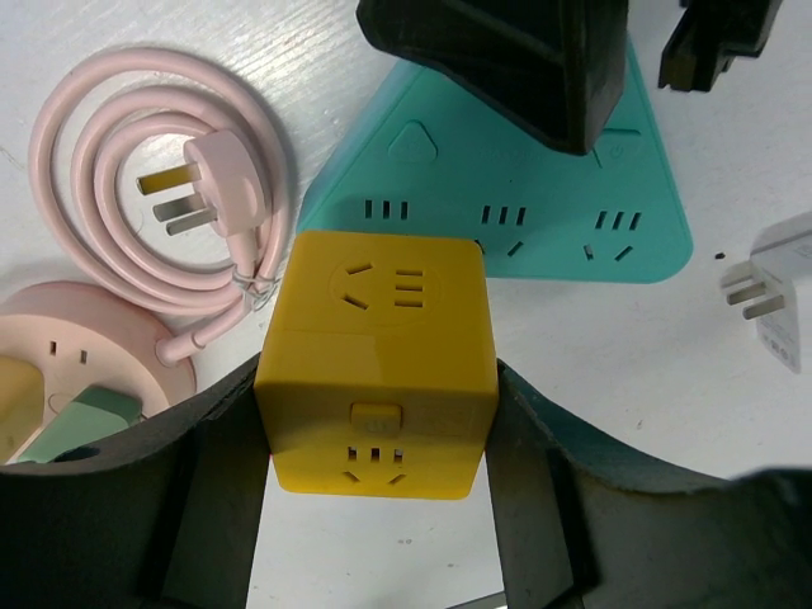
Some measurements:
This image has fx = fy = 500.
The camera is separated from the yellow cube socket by 119 millimeters.
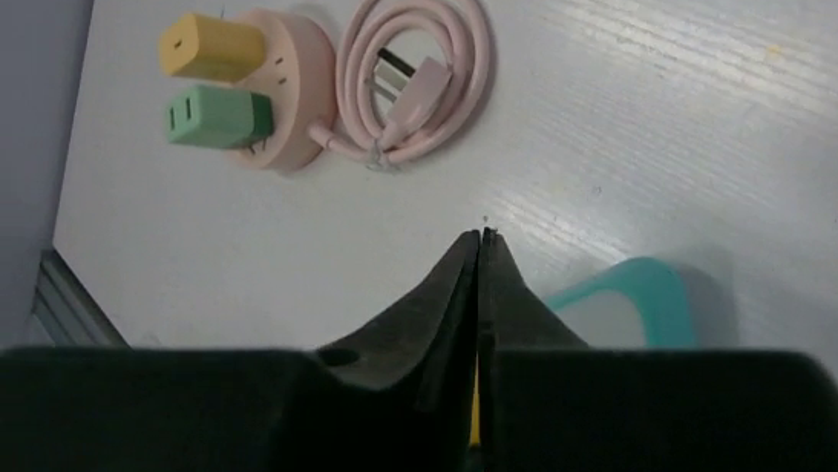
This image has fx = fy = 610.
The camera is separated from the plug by 326 millimeters.
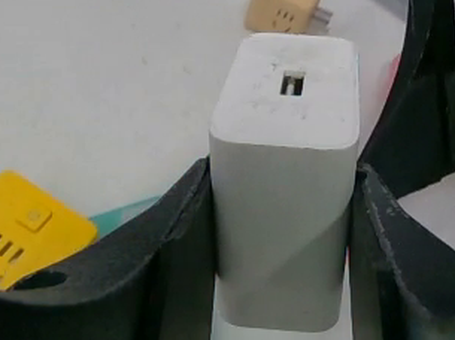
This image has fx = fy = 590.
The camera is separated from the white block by 122 millimeters.
